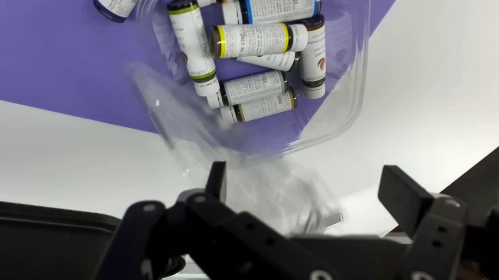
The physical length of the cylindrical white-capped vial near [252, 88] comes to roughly 8cm.
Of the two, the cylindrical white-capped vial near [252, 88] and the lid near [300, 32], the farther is the cylindrical white-capped vial.
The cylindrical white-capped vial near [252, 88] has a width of 2cm.
